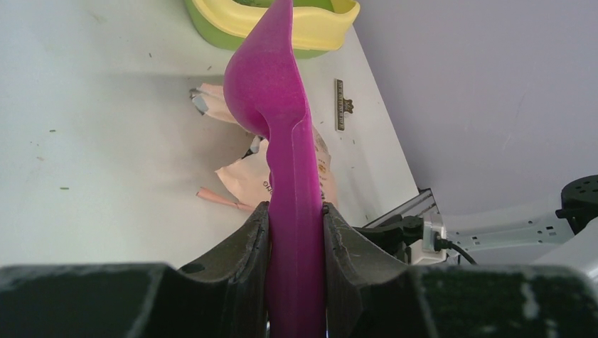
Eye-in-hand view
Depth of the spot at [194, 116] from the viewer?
486 mm
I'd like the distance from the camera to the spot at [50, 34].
389 mm
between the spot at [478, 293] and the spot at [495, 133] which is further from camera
the spot at [495, 133]
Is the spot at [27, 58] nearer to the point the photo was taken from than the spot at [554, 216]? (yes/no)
yes
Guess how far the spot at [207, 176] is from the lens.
470 mm
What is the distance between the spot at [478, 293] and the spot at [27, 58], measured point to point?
501 mm
